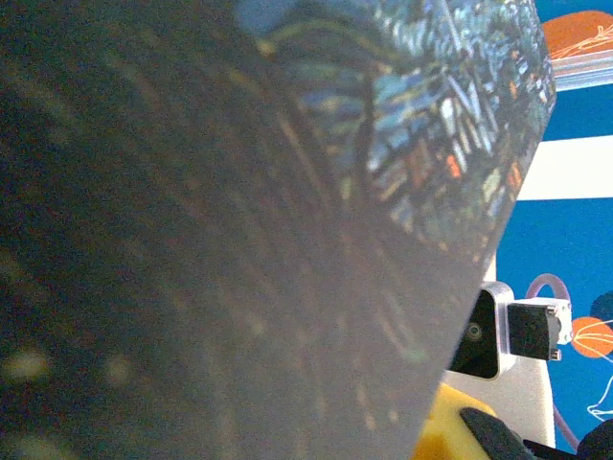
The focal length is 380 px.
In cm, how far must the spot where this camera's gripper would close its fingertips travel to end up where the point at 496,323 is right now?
11.3

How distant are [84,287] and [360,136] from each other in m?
0.045

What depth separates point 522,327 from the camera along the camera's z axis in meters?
0.169

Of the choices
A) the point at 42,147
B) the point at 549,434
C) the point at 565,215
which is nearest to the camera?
the point at 42,147

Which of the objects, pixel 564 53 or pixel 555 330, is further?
pixel 564 53

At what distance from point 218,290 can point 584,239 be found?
2.419 feet

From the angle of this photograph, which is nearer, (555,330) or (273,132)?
(273,132)

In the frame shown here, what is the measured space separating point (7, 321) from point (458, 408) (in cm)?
6.5

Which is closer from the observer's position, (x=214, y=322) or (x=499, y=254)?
(x=214, y=322)

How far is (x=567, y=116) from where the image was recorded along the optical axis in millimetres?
674

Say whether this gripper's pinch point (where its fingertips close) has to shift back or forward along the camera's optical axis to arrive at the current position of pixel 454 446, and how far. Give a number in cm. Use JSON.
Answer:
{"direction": "back", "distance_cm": 4.0}

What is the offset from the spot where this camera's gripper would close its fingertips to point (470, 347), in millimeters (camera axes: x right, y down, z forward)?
(76, 21, 83)

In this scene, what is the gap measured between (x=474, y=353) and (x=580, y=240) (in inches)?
22.92

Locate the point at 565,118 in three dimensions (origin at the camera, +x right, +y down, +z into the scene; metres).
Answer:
(0.468, -0.201, 0.674)

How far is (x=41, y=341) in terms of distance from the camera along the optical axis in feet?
0.125

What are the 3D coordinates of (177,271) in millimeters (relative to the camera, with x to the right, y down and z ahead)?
(-16, 5, 46)

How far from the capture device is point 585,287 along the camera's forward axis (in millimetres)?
599

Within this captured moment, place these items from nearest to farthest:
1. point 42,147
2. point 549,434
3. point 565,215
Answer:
point 42,147 → point 549,434 → point 565,215

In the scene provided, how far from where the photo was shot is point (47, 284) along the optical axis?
3.9 centimetres

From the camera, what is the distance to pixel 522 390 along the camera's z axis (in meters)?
0.167

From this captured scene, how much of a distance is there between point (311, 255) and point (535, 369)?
164 millimetres

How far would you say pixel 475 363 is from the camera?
174mm

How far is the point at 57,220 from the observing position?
0.040m

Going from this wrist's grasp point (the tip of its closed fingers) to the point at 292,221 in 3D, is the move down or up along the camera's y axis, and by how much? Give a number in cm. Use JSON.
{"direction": "up", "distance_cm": 3.6}

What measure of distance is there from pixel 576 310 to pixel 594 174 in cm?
23.4

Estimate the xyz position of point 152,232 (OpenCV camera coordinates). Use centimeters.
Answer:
(-1.9, 0.0, 4.6)

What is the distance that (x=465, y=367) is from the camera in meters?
0.177
